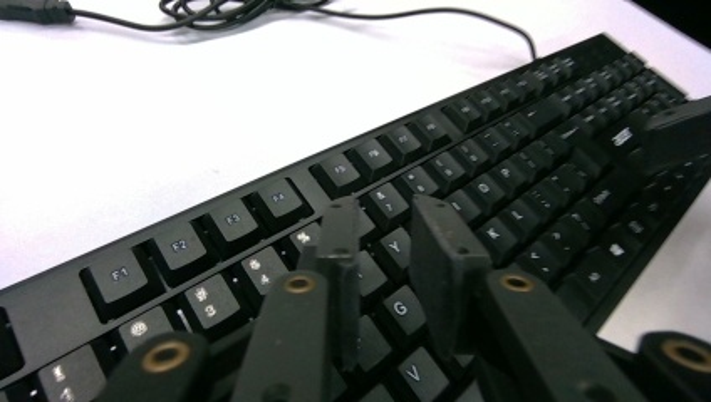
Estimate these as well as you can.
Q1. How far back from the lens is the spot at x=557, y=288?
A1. About 5.9 inches

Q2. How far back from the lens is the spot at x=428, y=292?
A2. About 3.6 inches

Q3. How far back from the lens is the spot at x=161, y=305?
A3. About 4.3 inches

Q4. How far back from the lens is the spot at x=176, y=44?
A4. About 8.0 inches

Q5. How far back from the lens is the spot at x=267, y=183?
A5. About 5.6 inches

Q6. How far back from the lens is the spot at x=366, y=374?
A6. About 4.5 inches

